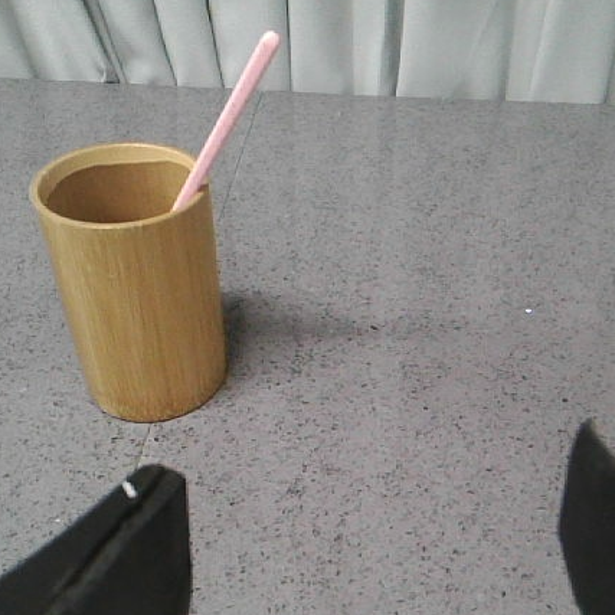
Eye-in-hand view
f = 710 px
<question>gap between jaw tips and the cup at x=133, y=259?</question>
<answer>~24.3 centimeters</answer>
